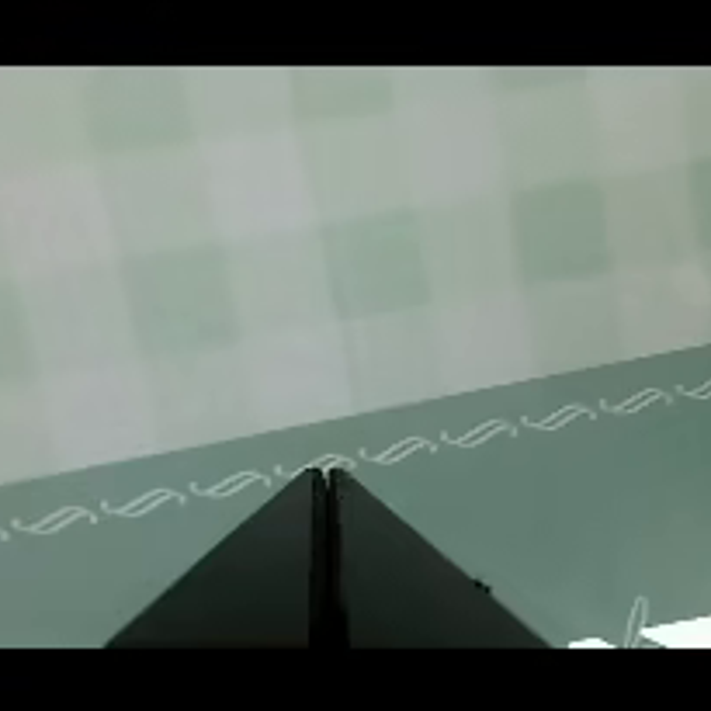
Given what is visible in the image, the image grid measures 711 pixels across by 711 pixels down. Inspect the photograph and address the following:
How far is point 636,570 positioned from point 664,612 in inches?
0.95

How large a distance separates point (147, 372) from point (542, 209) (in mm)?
170

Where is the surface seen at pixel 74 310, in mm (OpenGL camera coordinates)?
(-106, 17, -314)

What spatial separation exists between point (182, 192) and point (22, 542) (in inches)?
5.91

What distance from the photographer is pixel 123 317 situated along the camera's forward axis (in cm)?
31.7

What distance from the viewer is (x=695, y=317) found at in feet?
1.16

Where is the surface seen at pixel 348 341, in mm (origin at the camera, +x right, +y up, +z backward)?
(-3, 6, -332)

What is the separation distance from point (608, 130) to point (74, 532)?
26.7 centimetres

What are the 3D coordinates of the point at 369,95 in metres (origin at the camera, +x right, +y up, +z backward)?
(0.005, 0.100, -0.323)

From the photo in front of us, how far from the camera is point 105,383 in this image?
31.9cm

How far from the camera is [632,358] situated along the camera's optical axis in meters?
0.35

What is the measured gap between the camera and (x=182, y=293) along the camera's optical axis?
320 mm

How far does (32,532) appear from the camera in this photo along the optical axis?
32.2 cm

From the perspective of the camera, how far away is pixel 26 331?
1.024ft

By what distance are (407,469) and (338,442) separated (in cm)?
3.1

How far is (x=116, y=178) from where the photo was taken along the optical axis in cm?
31.1

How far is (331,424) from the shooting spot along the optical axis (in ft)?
1.10

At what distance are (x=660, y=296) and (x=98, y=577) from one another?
257 millimetres
